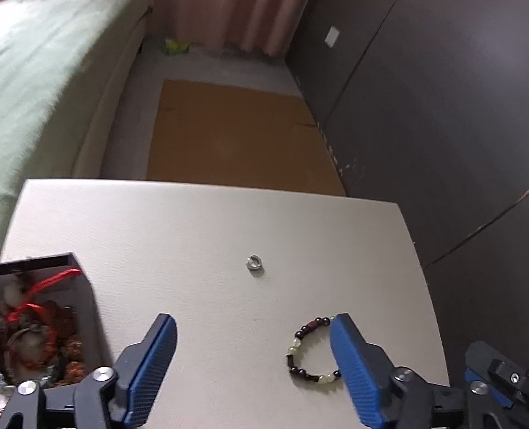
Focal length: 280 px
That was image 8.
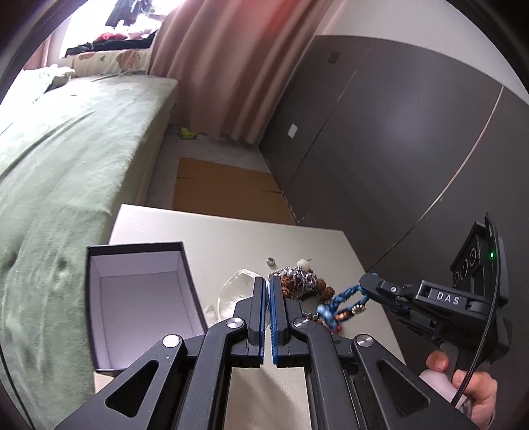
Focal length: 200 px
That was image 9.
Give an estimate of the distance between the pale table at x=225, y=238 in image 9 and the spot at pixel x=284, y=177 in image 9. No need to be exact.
111 cm.
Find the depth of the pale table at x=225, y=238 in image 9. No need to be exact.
30 cm.
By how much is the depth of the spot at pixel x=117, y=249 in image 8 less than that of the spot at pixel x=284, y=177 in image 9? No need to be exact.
112 cm.
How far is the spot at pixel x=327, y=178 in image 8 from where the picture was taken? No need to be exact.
102 cm.
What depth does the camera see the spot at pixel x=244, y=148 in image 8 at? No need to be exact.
98 cm.
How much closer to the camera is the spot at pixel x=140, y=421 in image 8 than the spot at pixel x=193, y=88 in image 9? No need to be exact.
107 cm.
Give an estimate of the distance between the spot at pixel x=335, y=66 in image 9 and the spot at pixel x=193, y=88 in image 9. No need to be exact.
97 cm.
